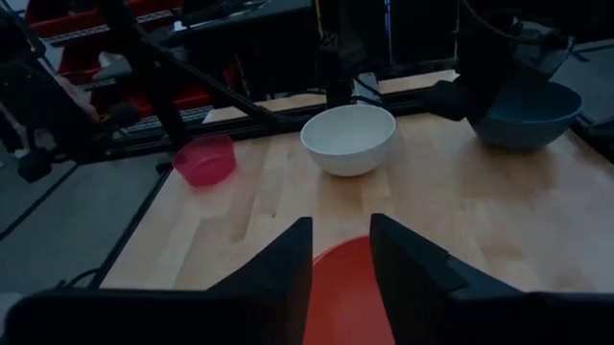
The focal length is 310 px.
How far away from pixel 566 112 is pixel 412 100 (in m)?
0.265

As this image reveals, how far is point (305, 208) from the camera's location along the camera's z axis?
1.566 feet

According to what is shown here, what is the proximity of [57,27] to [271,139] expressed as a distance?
228.8cm

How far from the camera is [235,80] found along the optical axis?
107.6 cm

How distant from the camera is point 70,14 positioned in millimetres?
2046

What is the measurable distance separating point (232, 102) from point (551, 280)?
0.575 metres

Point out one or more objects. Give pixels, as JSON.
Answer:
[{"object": "teal-blue bowl", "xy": [527, 117]}]

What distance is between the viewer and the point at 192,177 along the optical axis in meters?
0.567

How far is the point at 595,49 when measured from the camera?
8.500 ft

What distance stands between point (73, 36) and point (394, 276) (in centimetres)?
272.3

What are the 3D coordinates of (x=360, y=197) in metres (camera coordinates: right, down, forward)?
(0.077, 0.034, 0.471)

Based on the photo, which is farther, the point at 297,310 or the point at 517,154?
the point at 517,154

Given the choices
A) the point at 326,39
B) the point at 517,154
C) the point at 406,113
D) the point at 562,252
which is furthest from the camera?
the point at 406,113

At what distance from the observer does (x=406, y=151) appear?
53.9 cm

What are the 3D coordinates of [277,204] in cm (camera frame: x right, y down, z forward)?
(-4.9, 4.6, 49.6)

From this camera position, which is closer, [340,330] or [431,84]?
[340,330]

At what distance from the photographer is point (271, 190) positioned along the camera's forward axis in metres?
0.528

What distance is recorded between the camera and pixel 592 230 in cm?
35.5
